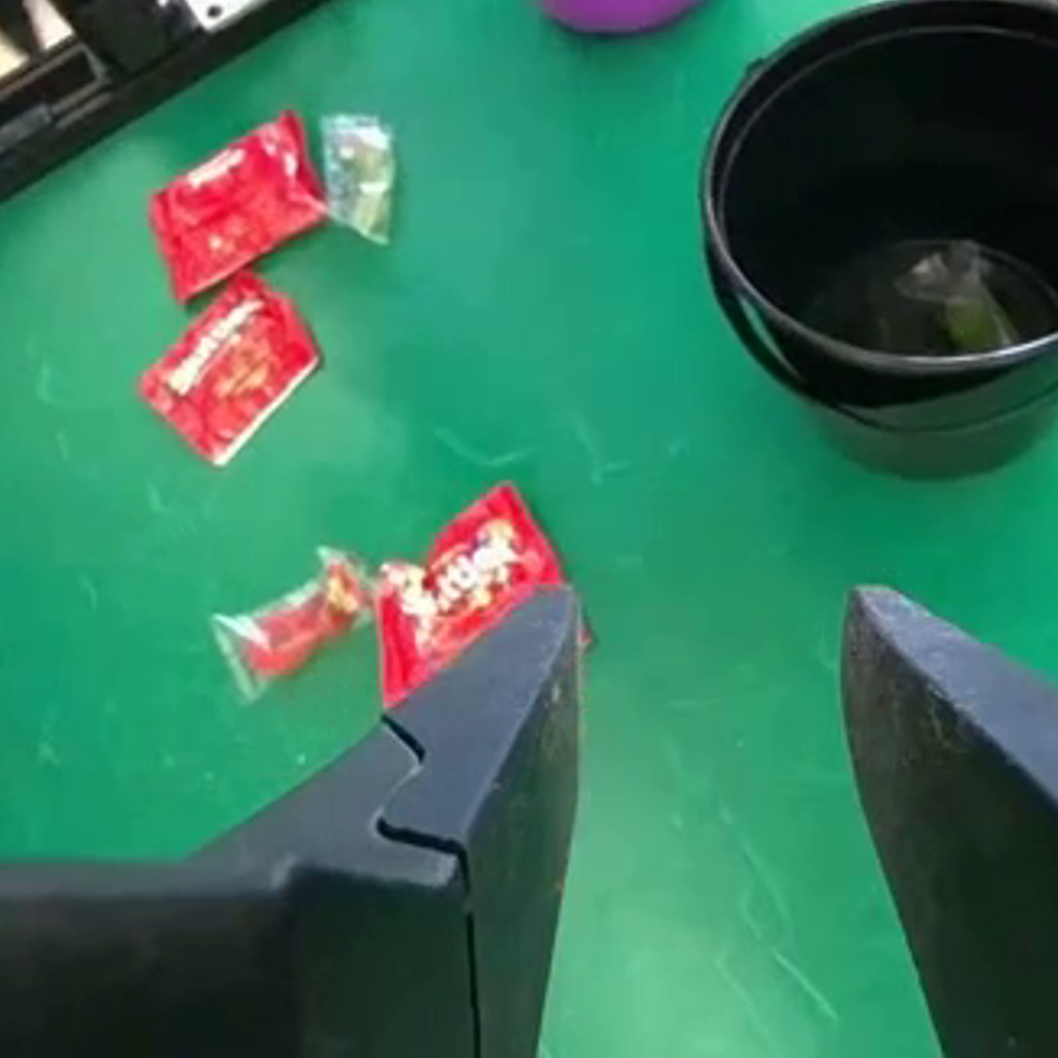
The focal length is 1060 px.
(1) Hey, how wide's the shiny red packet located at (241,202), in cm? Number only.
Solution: 9.1
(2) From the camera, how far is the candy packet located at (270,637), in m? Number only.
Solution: 0.425
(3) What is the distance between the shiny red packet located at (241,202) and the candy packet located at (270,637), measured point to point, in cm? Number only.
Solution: 23.5
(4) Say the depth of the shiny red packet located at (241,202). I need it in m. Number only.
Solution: 0.533
